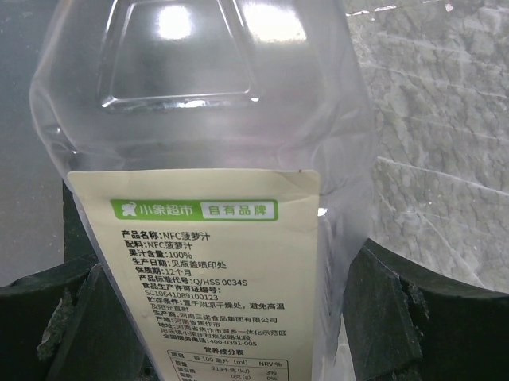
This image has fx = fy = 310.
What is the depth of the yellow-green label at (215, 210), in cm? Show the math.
Physical size ~ 3.4 cm
Endpoints: (114, 210), (277, 211)
Size in the image = sqrt((277 - 114)**2 + (211 - 210)**2) = 163 px
Depth = focal length * physical size / size in the image = 310 * 3.4 / 163 = 6.5 cm
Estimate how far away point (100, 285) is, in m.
0.08
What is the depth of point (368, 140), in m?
0.28
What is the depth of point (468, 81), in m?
0.25
